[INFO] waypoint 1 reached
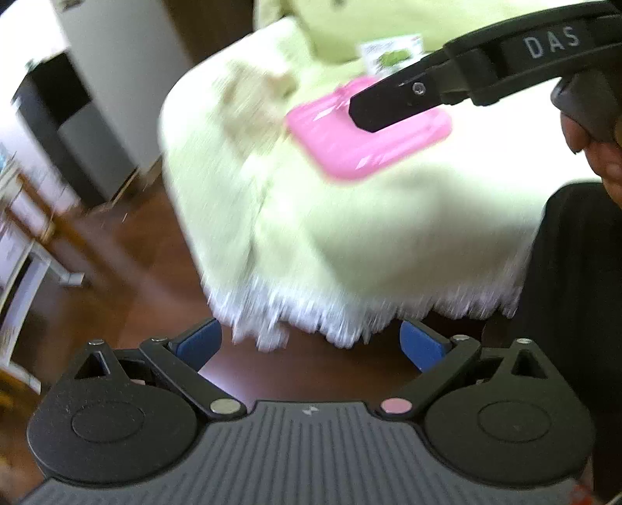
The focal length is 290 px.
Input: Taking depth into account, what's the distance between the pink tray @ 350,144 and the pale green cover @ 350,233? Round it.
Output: roughly 12 centimeters
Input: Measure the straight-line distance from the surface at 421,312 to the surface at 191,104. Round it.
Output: roughly 39 centimeters
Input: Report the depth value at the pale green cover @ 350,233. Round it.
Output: roughly 31 centimeters
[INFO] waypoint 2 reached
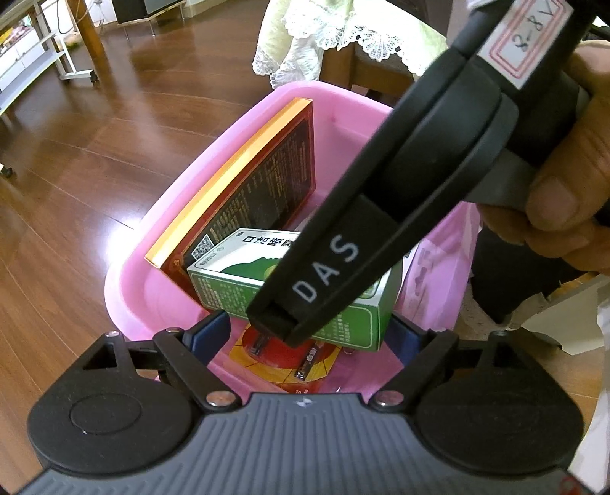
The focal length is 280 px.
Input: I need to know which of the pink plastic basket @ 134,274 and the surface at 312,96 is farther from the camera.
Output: the surface at 312,96
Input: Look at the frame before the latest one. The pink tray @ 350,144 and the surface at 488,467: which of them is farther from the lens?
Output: the pink tray @ 350,144
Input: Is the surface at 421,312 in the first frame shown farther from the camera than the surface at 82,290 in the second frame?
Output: no
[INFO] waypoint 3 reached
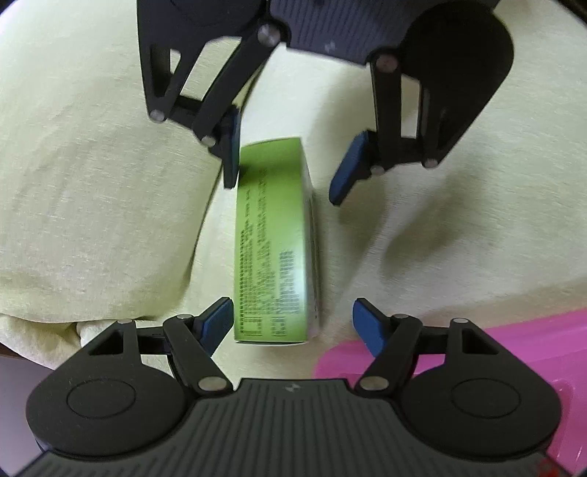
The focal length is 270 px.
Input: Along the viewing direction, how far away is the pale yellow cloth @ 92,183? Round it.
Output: roughly 25 centimeters
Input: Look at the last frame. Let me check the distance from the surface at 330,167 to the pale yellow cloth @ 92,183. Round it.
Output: roughly 26 centimeters
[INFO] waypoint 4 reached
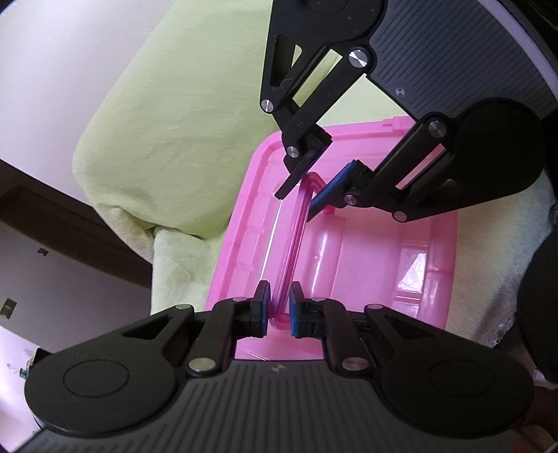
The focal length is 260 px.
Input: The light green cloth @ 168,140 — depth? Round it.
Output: roughly 54 centimeters
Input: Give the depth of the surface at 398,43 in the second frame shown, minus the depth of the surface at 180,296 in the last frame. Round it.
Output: -19 centimeters
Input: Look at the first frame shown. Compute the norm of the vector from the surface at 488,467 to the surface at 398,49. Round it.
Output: roughly 58 centimeters
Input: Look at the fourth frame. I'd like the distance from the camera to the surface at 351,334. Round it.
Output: roughly 8 centimeters
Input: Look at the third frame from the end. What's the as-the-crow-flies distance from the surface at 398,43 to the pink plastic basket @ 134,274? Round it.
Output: roughly 35 centimeters
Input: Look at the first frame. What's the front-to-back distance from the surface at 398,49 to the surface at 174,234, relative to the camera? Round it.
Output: roughly 68 centimeters
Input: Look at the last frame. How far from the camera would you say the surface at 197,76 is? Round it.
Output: roughly 50 centimeters
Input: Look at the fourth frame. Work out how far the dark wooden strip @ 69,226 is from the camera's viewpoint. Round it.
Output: roughly 199 centimeters
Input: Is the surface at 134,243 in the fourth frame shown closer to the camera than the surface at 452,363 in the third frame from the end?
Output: no
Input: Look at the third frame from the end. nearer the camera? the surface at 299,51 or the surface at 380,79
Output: the surface at 299,51
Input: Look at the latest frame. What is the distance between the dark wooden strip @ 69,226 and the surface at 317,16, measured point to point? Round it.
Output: roughly 287 centimeters
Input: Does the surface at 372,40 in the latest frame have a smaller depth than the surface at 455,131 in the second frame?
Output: no
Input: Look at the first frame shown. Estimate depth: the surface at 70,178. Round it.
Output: roughly 112 centimeters
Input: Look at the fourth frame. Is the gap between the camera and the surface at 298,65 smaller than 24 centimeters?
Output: yes
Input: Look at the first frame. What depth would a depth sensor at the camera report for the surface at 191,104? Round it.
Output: roughly 25 centimeters
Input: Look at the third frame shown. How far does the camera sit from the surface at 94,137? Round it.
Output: roughly 23 centimeters
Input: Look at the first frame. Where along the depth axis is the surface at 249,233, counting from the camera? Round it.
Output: roughly 33 centimeters
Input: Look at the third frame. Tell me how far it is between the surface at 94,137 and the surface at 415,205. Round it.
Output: roughly 33 centimeters
